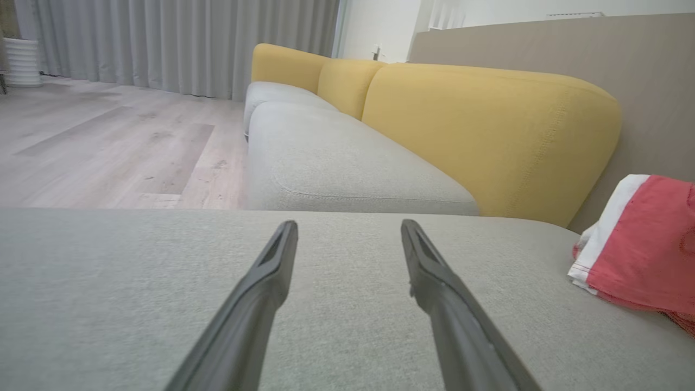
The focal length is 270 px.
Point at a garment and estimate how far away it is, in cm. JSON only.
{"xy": [640, 245], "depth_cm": 27.7}
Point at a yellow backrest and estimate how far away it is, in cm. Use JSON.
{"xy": [488, 135], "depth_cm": 74.3}
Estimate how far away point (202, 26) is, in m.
2.681
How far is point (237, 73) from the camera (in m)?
2.986
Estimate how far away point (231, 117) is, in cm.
232.0
